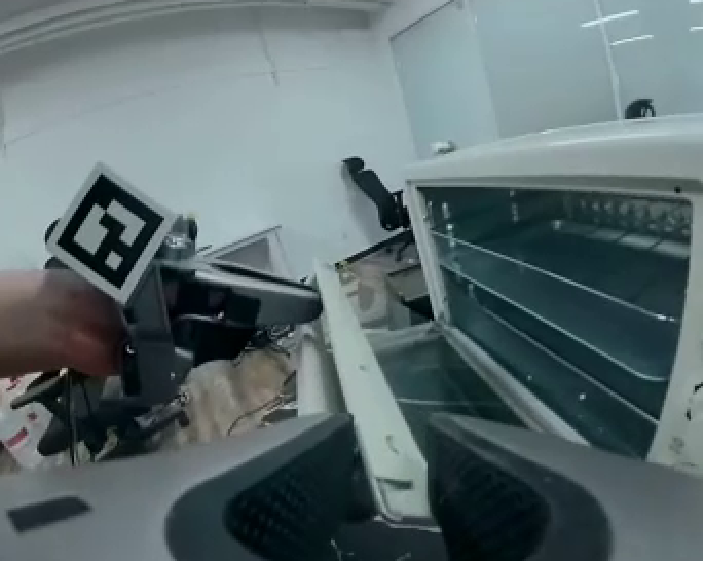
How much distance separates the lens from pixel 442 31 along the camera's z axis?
2.45 m

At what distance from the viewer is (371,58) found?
3.12 m

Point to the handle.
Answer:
(315, 381)

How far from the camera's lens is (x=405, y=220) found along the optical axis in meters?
3.19

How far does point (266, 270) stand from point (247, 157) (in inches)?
43.11

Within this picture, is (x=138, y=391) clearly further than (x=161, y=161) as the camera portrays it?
No

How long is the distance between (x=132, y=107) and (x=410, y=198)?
2.94 metres

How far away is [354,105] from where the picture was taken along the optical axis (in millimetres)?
3149

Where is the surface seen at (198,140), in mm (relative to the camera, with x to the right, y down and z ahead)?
(-1380, -1208, 2475)

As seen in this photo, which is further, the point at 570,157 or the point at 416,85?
the point at 416,85

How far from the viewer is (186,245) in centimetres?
21.4

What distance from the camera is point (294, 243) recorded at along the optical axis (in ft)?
10.26

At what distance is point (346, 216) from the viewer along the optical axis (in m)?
3.40

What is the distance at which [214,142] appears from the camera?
100.57 inches

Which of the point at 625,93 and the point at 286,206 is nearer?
the point at 625,93

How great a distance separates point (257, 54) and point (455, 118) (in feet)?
6.91

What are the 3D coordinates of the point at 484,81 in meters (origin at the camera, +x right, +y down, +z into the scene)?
(1.205, -1.869, 2.382)

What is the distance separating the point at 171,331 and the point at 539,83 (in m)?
2.96
